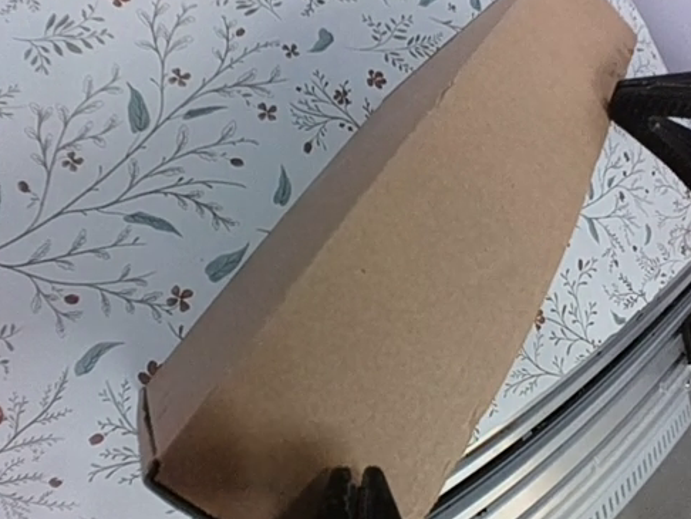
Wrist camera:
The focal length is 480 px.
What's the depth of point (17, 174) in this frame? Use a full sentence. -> The distance from the camera to point (17, 174) is 0.234 metres.
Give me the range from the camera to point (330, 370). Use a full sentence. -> The estimated depth of point (330, 370) from the camera is 0.101 metres.
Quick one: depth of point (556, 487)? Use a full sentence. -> In this image, the depth of point (556, 487) is roughly 0.351 metres.
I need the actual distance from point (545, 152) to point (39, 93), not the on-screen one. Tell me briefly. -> Straight-line distance, point (545, 152) to point (39, 93): 0.279 metres.
